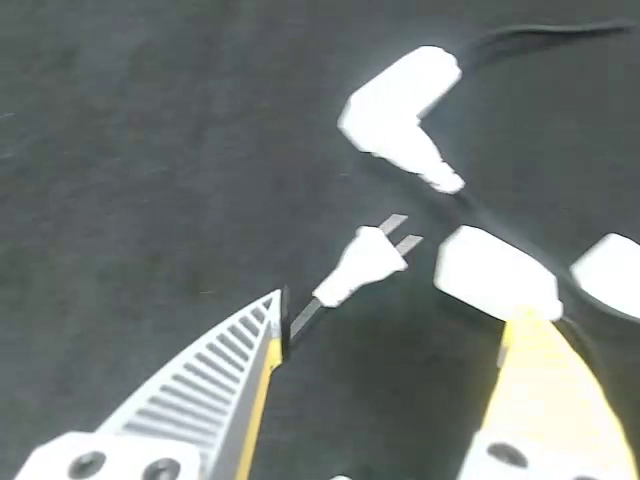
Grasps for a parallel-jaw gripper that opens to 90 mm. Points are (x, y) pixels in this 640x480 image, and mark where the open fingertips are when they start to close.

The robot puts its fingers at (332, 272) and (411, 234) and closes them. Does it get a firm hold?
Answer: No

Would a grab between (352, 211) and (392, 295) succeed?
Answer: Yes

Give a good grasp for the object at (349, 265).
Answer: [[325, 206], [393, 317]]

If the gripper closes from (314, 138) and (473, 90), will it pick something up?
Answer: Yes

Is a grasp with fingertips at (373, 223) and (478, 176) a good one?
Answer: No

